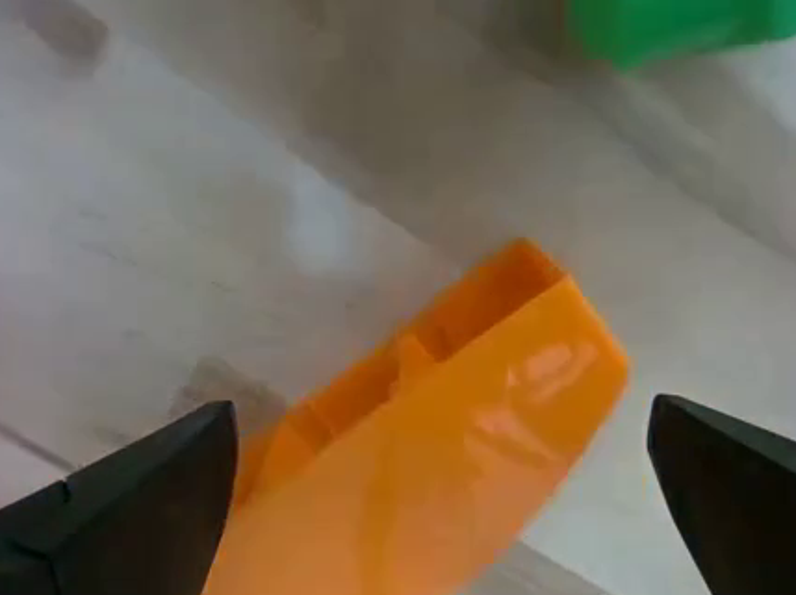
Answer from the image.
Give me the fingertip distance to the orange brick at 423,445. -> 0.8 centimeters in a straight line.
